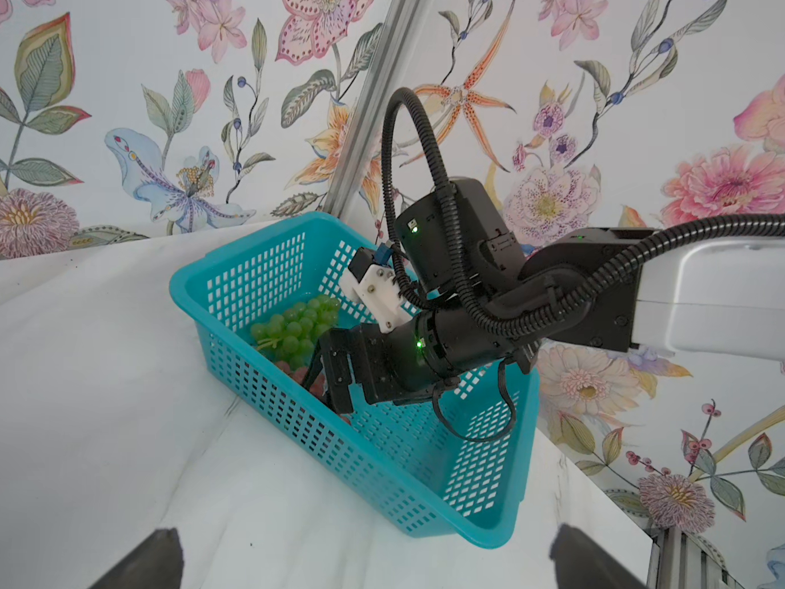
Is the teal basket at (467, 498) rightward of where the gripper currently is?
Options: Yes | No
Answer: Yes
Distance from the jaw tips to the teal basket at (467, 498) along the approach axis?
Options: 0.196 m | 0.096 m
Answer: 0.196 m
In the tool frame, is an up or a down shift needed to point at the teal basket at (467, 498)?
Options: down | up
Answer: down
